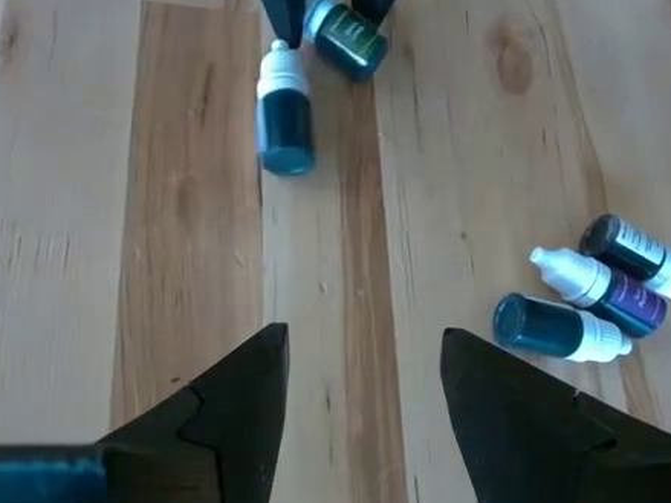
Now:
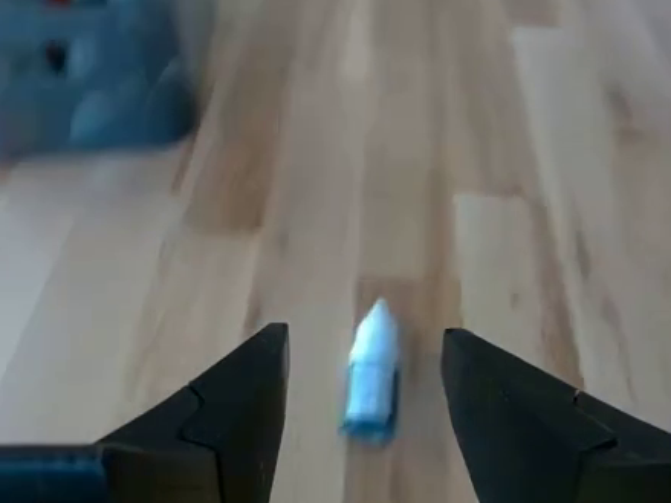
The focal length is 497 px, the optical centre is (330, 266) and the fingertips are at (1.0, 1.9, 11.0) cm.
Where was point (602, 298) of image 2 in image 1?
[403, 43]
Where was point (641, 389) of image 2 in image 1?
[430, 146]
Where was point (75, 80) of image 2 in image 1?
out of view
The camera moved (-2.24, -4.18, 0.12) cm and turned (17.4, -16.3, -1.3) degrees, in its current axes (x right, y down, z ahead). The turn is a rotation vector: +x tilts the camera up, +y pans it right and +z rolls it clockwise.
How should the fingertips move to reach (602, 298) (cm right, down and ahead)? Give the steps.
In image 1: (403, 43)
Lens distortion: small
With the camera's turn undone = (403, 43) rotated by (-17.4, 16.3, 1.3) degrees = (549, 200)
Shift in y = 200 − 298 = -98 px
Pixels from centre = 200 − 266 = -66 px
Depth = (focal length × move down − pixels from centre × move ahead) / shift = (497 × (-4.18) − (-66) × 0.12) / (-98) = (-2077.46 − (-7.92)) / (-98) = -2069.54 / (-98) = 21.1 cm
Right of the camera ≈ 11.7 cm
Down from the camera ≈ 1.4 cm
From the fingertips = (right, down, depth) − fingertips = (11.7, 1.4, 21.1) − (1.0, 1.9, 11.0) = (10.7, -0.5, 10.1) cm
Is that point where the fingertips would close? no
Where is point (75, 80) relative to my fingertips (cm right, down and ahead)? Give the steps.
In image 1: out of view, so can't triangulate
Depth ≈ 21.6 cm
Right of the camera ≈ -11.2 cm
Down from the camera ≈ -8.2 cm
From the fingertips = (right, down, depth) − fingertips = (-11.2, -8.2, 21.6) − (1.0, 1.9, 11.0) = (-12.2, -10.1, 10.6) cm
Is that point where the fingertips would close? no
